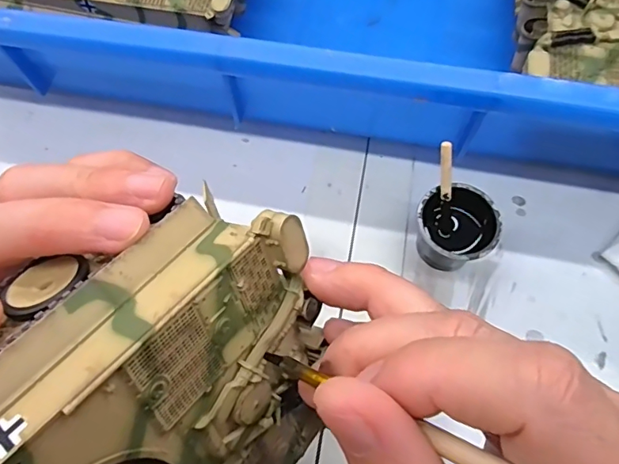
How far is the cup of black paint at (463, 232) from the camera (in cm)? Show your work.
Opposite edges: (455, 182), (455, 270)
Physical size ≈ 4.3 cm
Apparent size = 270 − 182 = 88 px
Focal length ≈ 500 px
Depth = focal length × physical size ÷ apparent size = 500 × 4.3 ÷ 88 = 24.4 cm
